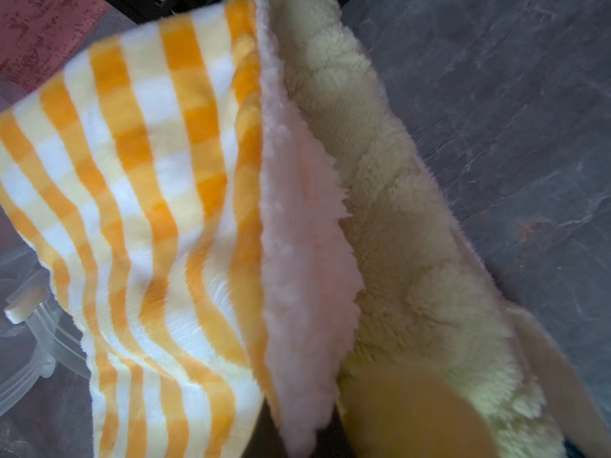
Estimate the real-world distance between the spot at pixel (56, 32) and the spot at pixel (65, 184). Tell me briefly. From the spot at pixel (56, 32) to the spot at pixel (65, 184) it is 415 mm.
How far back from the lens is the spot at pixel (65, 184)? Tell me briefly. The range from the camera to the spot at pixel (65, 184) is 148 mm.
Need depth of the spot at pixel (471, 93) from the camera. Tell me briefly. Relative to the camera, the spot at pixel (471, 93) sits at a depth of 193 mm.
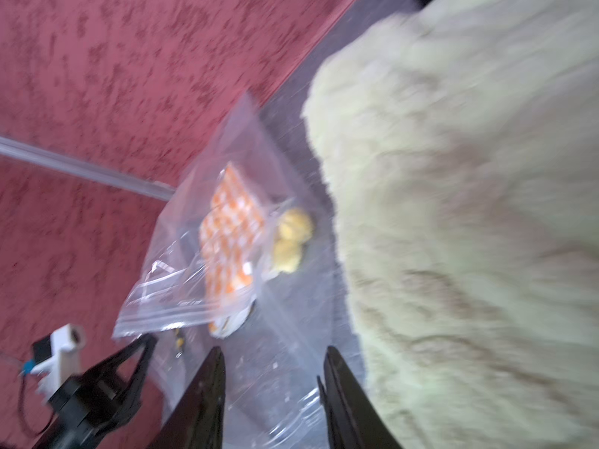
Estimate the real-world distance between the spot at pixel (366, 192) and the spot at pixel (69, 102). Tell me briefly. From the spot at pixel (366, 192) to the spot at pixel (69, 102) it is 708 mm.
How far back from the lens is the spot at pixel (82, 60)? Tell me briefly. The range from the camera to the spot at pixel (82, 60) is 456 mm.
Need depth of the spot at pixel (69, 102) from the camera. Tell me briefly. Relative to the camera, the spot at pixel (69, 102) sits at a depth of 528 mm.
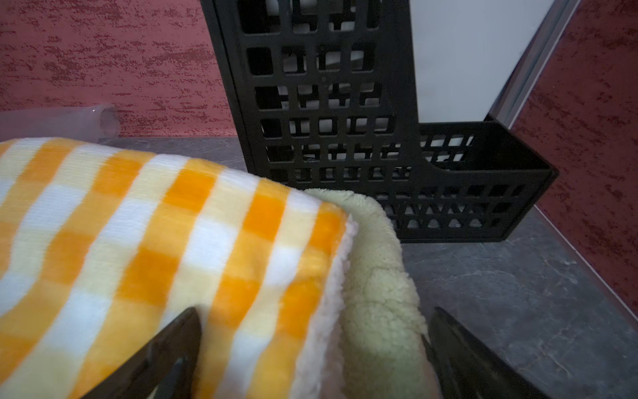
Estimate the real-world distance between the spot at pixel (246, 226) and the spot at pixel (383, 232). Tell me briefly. From the spot at pixel (246, 226) to the spot at pixel (383, 232) it is 88 mm.
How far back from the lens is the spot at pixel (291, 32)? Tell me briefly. The range from the camera to the spot at pixel (291, 32) is 127 mm.
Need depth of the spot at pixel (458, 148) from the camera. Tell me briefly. Relative to the camera, the spot at pixel (458, 148) sits at a depth of 267 mm.
